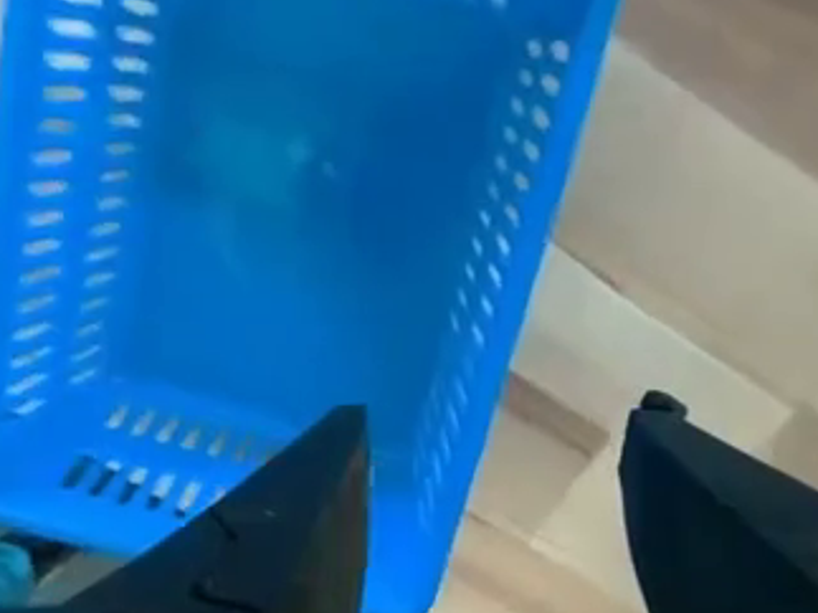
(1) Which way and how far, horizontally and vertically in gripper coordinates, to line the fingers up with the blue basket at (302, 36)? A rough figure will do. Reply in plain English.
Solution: The sideways and vertical offset from the gripper's axis to the blue basket at (302, 36) is 42 millimeters to the left and 44 millimeters up.
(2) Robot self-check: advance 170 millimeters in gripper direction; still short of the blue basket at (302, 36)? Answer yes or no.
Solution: no
